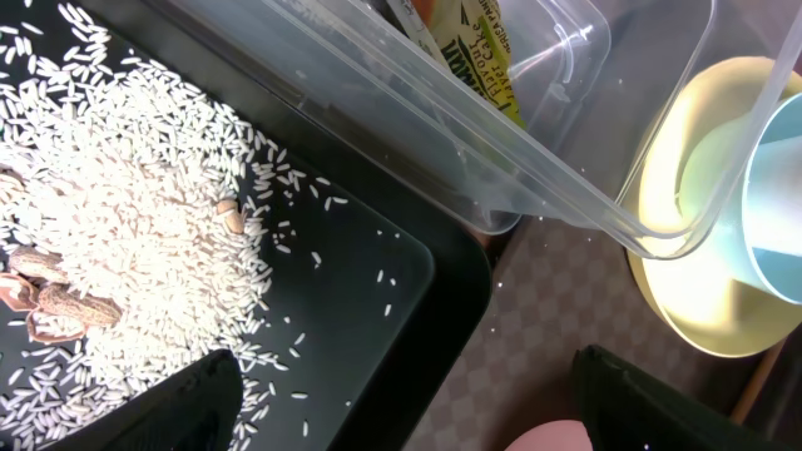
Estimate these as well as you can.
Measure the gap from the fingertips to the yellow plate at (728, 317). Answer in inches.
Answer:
11.0 inches
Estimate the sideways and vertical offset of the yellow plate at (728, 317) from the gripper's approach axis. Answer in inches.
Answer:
8.5 inches right / 4.0 inches down
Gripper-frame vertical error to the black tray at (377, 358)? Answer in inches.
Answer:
3.0 inches down
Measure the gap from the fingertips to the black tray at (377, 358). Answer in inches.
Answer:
4.4 inches
